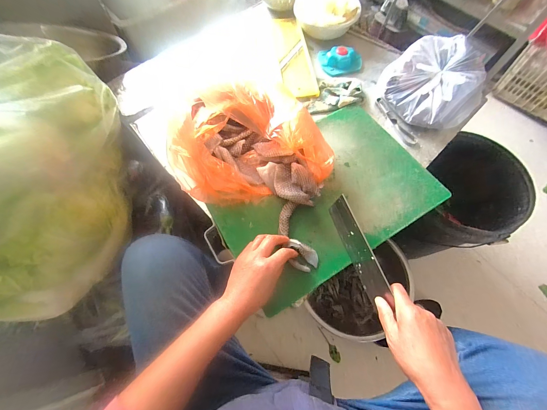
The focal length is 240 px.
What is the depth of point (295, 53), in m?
0.71
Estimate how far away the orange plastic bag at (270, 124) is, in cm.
49.1
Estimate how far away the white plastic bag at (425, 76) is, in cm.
61.0
